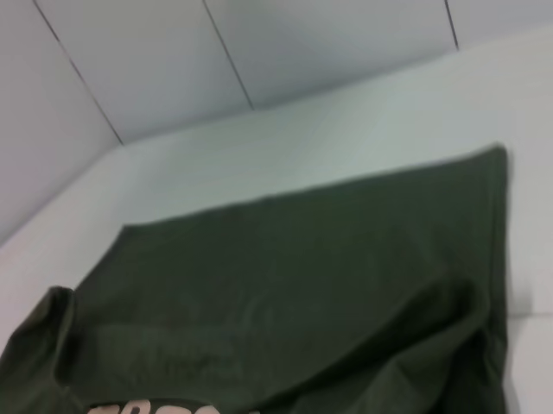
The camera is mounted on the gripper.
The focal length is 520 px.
Q1. what is distance between pixel (443, 108) and pixel (80, 391)
(in inches) Roughly is fine.
A1. approx. 21 in

Q2. What's the 3D distance pixel (28, 131) to pixel (455, 185), in inches? Roughly is fine.
A2. approx. 34 in

Q3. Pixel (455, 185) nearer to the lens than pixel (14, 65)? Answer yes or no.
A3. yes

Q4. What's the depth of pixel (454, 373) in this frame, in inches? Roughly is fine.
A4. approx. 13 in

Q5. What distance is pixel (28, 131) from the camera at, in inches? Roughly is fine.
A5. approx. 41 in

Q6. How much distance separates the camera from pixel (443, 108), in inches? Roughly is fine.
A6. approx. 27 in

Q7. dist pixel (454, 373) to pixel (40, 178), in inches? Roughly is fine.
A7. approx. 38 in

Q8. Tell me the distance from the viewpoint to pixel (80, 391). (in inches) Roughly is fine.
A8. approx. 20 in

